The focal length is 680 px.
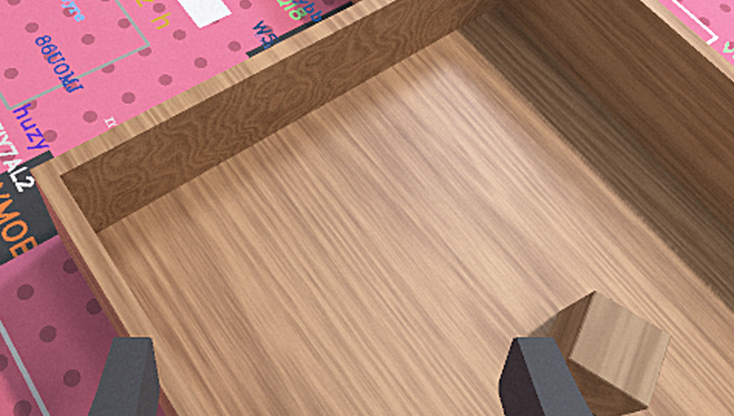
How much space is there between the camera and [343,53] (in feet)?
0.756

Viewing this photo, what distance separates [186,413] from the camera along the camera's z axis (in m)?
0.157

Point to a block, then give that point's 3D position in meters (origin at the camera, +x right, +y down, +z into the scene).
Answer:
(611, 354), at (0.069, 0.042, 0.215)

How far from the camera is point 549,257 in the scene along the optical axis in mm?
252

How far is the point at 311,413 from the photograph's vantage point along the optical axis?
0.211 m

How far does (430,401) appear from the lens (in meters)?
0.221

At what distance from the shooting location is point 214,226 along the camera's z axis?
0.746 feet

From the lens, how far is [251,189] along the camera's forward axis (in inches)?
9.29

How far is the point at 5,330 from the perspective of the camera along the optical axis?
20.1 centimetres

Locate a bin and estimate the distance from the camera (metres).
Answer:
(479,217), 0.253 metres
